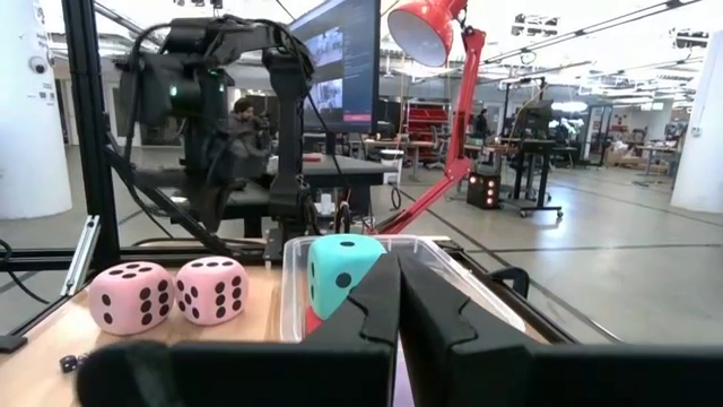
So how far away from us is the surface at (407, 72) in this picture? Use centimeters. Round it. Looks like 565 cm.
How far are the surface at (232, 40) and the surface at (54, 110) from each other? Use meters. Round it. 4.25 m
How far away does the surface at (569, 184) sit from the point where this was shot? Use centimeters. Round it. The surface at (569, 184) sits about 610 cm away.
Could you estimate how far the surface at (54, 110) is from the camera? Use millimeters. About 3547 mm from the camera.
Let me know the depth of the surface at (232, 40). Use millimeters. About 457 mm from the camera.
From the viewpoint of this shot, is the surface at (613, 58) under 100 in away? No.
